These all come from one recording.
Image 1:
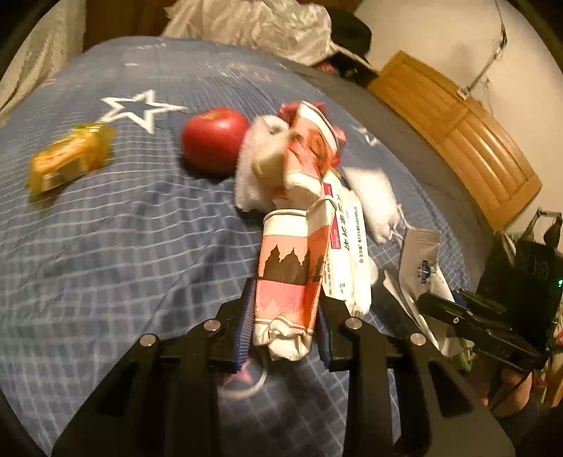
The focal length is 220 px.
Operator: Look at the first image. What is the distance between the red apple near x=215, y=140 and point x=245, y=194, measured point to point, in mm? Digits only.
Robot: 61
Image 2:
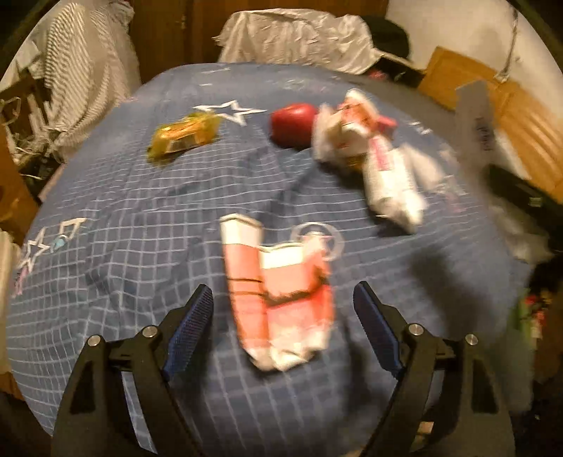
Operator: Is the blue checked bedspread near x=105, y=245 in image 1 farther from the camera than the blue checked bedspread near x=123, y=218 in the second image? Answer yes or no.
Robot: No
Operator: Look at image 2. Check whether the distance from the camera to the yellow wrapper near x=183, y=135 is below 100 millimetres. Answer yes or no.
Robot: No
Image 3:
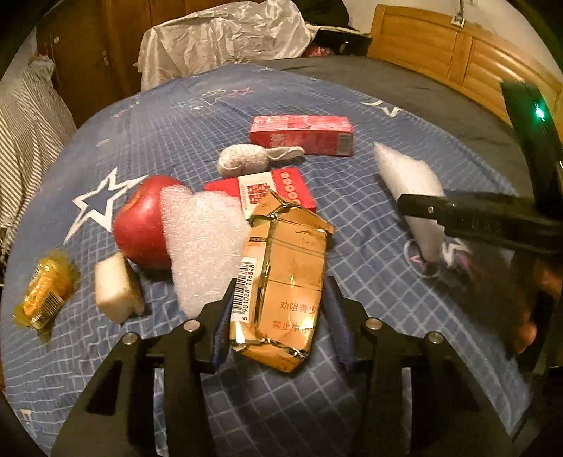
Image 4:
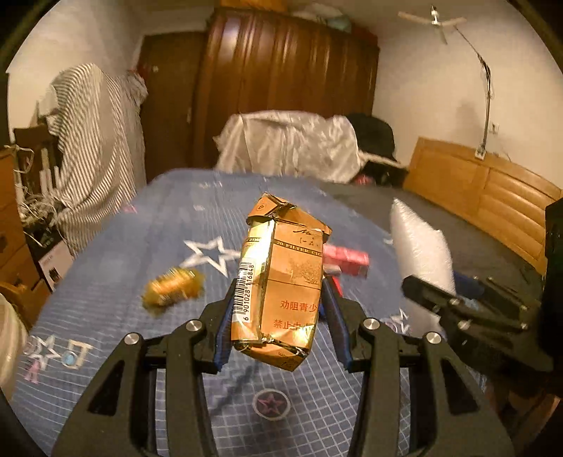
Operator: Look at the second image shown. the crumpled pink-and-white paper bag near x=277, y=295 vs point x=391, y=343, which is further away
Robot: crumpled pink-and-white paper bag near x=277, y=295
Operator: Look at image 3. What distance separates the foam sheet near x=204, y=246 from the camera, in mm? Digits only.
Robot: 121
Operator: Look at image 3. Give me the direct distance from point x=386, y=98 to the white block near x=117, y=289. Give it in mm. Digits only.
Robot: 684
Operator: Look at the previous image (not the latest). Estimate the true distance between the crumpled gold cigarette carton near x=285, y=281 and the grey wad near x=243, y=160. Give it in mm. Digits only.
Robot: 147
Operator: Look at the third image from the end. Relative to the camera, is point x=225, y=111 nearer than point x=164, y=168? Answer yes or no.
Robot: No
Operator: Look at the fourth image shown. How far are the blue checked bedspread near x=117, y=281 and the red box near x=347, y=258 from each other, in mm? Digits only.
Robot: 492
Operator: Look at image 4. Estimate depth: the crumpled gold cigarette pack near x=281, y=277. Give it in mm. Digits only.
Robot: 107
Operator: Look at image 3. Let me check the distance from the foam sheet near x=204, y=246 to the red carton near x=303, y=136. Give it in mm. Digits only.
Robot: 201
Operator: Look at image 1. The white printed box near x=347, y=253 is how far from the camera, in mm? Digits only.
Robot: 152
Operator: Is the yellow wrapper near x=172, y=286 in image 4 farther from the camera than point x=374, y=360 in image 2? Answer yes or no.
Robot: Yes
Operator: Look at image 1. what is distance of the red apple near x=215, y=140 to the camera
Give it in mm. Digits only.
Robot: 172
